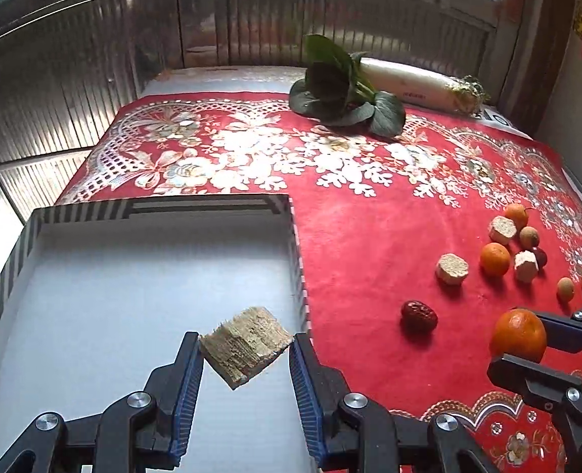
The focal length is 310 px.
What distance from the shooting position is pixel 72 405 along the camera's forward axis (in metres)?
0.137

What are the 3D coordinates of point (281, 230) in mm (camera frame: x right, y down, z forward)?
(-7, -5, 247)

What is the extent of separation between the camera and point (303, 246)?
24.9cm

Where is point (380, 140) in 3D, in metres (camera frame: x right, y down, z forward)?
(0.118, -0.124, 0.381)

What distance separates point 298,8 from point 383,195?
0.480 m

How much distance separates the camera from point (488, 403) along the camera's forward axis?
170mm

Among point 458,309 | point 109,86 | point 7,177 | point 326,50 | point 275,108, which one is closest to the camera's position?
point 458,309

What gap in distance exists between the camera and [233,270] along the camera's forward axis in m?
0.223

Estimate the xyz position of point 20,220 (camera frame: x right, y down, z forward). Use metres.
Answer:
(-1.018, -0.093, 0.858)

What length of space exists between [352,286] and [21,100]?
913mm

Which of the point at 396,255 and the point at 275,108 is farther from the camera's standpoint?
the point at 275,108

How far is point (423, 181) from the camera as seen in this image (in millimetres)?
334

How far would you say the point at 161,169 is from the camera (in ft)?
0.985

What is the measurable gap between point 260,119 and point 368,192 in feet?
0.590

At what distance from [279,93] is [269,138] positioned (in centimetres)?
15.4

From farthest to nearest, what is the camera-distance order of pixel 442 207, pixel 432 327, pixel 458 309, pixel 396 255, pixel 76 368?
pixel 442 207 > pixel 396 255 > pixel 458 309 > pixel 432 327 > pixel 76 368

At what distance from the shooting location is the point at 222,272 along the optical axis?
221mm

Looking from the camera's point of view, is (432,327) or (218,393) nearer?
(218,393)

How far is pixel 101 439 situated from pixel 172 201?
20.3 cm

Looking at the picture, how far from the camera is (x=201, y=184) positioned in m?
0.289

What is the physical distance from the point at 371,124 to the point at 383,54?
35.4 centimetres

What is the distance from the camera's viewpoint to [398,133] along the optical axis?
1.258ft

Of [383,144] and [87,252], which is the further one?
[383,144]
